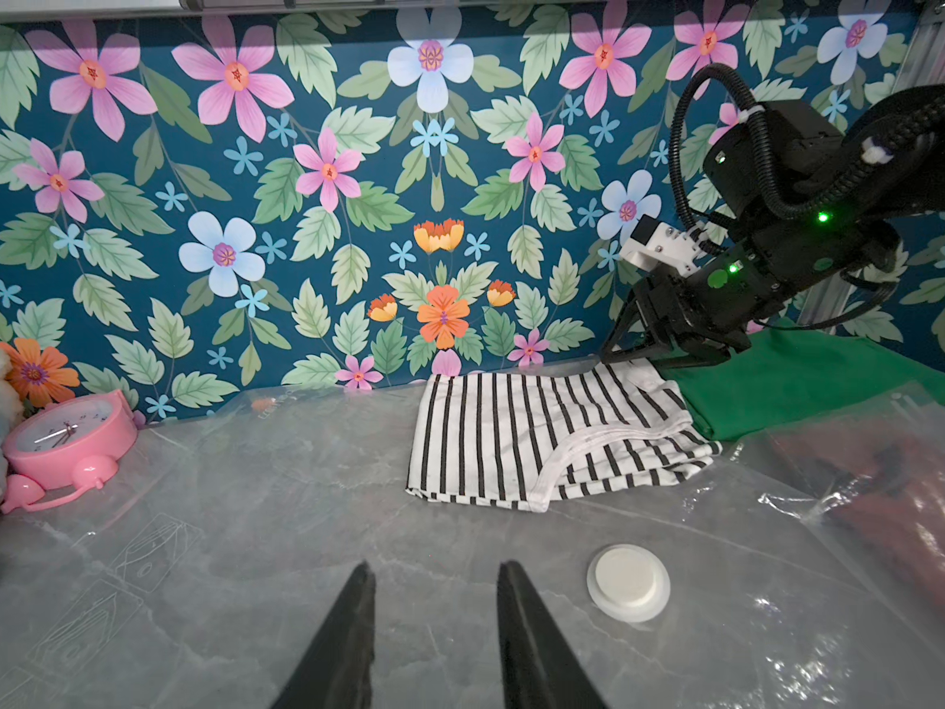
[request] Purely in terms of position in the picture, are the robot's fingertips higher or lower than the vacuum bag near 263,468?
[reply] lower
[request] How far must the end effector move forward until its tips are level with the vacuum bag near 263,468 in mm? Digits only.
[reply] 254
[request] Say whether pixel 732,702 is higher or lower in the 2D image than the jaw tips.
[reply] lower
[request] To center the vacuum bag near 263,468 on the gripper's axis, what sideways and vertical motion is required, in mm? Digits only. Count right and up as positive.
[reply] (-185, -192)
